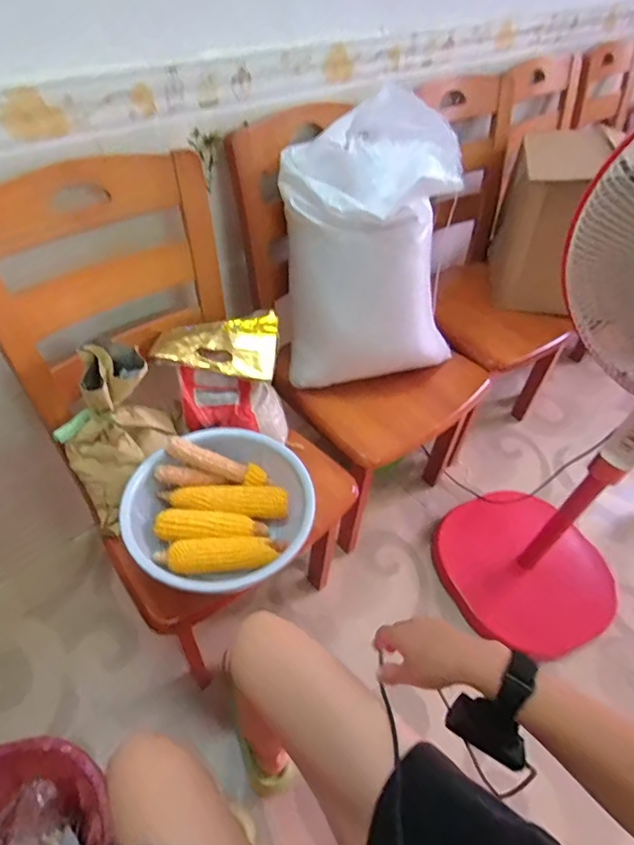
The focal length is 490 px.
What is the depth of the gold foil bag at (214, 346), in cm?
87.6
